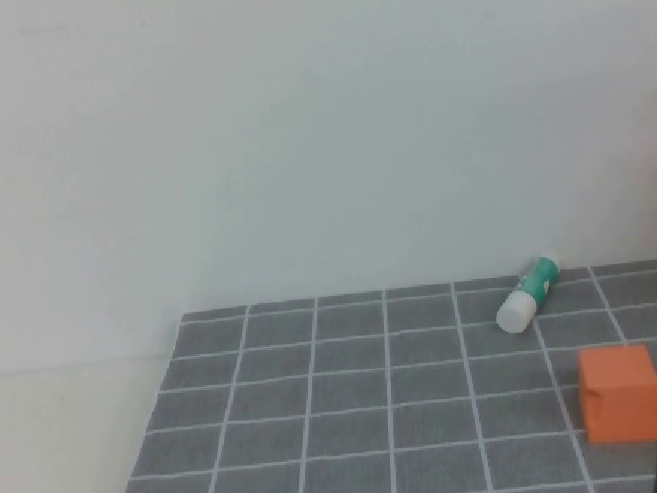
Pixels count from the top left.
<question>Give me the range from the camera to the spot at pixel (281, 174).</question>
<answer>Around 626 millimeters.</answer>
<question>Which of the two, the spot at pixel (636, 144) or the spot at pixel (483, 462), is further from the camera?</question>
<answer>The spot at pixel (636, 144).</answer>
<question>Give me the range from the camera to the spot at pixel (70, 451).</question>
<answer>Around 585 millimeters.</answer>
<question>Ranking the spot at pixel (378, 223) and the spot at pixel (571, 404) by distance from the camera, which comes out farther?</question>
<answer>The spot at pixel (378, 223).</answer>
